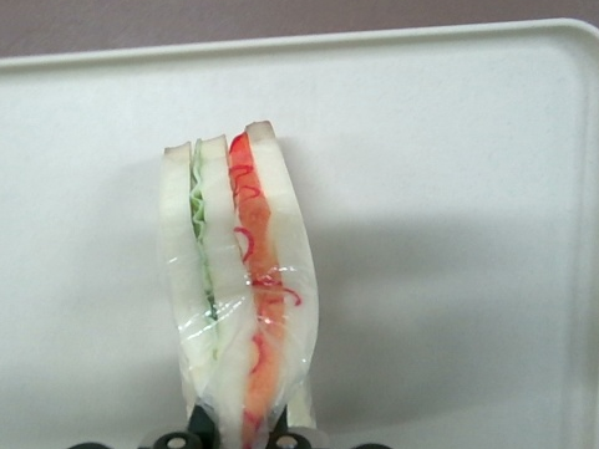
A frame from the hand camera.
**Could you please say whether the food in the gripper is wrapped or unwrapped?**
It is wrapped in clear plastic film.

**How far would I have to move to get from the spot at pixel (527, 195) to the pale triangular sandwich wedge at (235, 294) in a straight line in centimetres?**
18.2

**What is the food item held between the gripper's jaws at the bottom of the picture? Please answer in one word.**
Sandwich

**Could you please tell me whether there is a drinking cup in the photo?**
No, there is no drinking cup in the photo.

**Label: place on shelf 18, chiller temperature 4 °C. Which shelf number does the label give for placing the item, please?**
The label says it should go on shelf 18.

